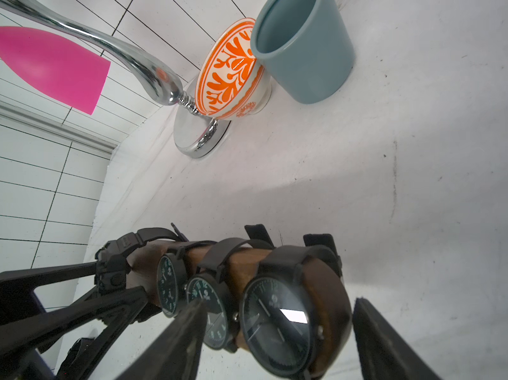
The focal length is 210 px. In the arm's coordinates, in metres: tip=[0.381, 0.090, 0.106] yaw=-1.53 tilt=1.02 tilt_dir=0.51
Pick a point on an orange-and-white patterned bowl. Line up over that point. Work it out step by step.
Orange-and-white patterned bowl: at (230, 73)
Spot straight below the gripper: (279, 311)
Error right in the image ≈ -0.119 m
Error up in the image ≈ 0.265 m
Image right, in the arm's axes = (cos(yaw), sin(yaw)) = (cos(-1.53), sin(-1.53)) = (0.041, -0.999)
Image up, in the arm's axes = (-sin(yaw), cos(yaw)) = (0.999, 0.041)
Move = error right × image right + error up × image up = -0.119 × (0.041, -0.999) + 0.265 × (0.999, 0.041) = (0.260, 0.130) m
Target = tip + move = (0.381, 0.090) + (0.260, 0.130) = (0.641, 0.220) m
Length of the move = √(0.260² + 0.130²) = 0.291 m
Lined up already (within 0.02 m)? 0.291 ≥ 0.02, so no
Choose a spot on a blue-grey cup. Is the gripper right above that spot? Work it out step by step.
Blue-grey cup: at (305, 56)
Spot straight below the gripper: (279, 311)
Error right in the image ≈ 0.009 m
Error up in the image ≈ 0.171 m
Image right, in the arm's axes = (cos(yaw), sin(yaw)) = (cos(-1.53), sin(-1.53)) = (0.041, -0.999)
Image up, in the arm's axes = (-sin(yaw), cos(yaw)) = (0.999, 0.041)
Move = error right × image right + error up × image up = 0.009 × (0.041, -0.999) + 0.171 × (0.999, 0.041) = (0.171, -0.002) m
Target = tip + move = (0.381, 0.090) + (0.171, -0.002) = (0.552, 0.088) m
Length of the move = √(0.171² + (-0.002)²) = 0.171 m
Lined up (within 0.02 m)? 0.171 ≥ 0.02, so no
